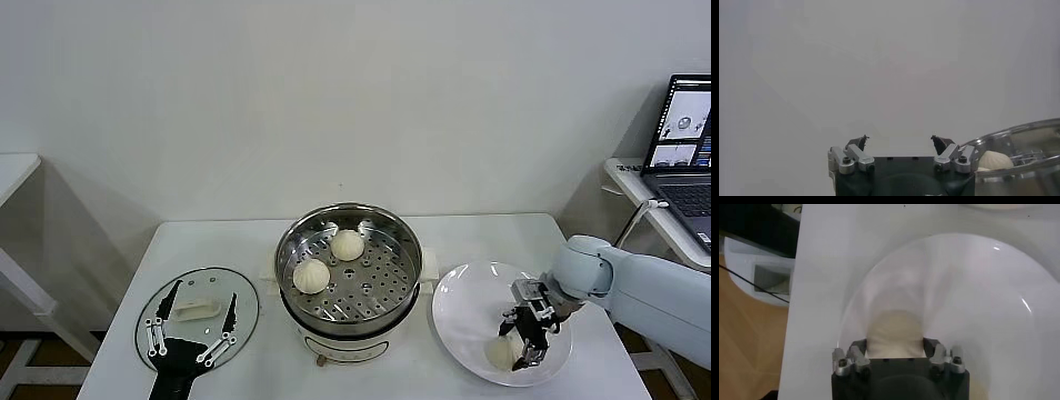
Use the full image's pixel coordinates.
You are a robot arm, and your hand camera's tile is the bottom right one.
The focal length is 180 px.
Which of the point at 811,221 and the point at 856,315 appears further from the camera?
the point at 811,221

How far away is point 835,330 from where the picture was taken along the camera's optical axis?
0.256 metres

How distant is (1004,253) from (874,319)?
7.84 inches

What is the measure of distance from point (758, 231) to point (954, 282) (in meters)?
0.732

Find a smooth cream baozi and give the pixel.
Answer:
(894,334)

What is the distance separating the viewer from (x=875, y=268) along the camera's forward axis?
0.765 ft

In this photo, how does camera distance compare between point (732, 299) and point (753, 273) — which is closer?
point (753, 273)

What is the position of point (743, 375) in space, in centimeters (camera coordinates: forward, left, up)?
(102.8, 87.2, -41.8)

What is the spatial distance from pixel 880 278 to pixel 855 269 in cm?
5.0

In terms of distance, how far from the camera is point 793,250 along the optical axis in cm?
76.0

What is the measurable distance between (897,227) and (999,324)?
8.06 inches

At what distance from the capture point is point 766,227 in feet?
2.151

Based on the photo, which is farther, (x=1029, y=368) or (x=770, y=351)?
(x=770, y=351)

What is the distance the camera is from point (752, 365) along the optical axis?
3.377 feet

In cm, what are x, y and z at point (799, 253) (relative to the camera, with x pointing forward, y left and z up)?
(26.7, 14.0, 7.8)

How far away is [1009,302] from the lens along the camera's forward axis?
0.246m

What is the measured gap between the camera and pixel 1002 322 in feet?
0.806

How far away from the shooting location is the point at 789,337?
0.257 metres
